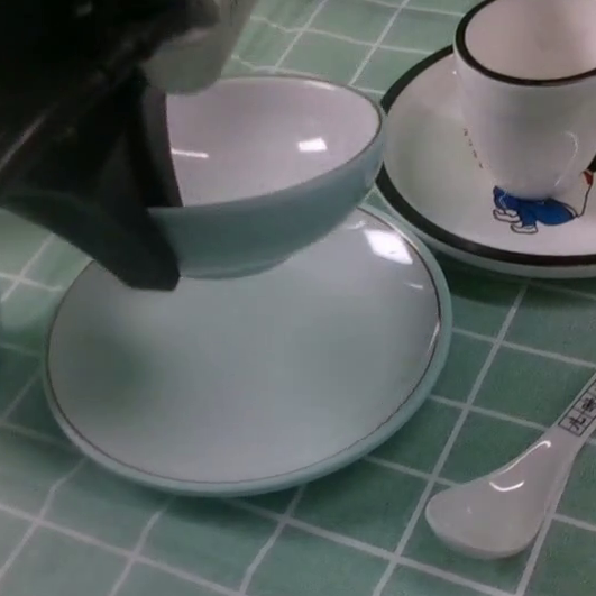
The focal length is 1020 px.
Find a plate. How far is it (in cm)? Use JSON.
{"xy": [238, 382], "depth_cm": 44.5}
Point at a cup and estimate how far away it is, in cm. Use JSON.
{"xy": [542, 39], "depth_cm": 46.6}
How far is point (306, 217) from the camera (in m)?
0.35
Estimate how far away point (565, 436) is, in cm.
40.5
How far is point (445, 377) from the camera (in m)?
0.44
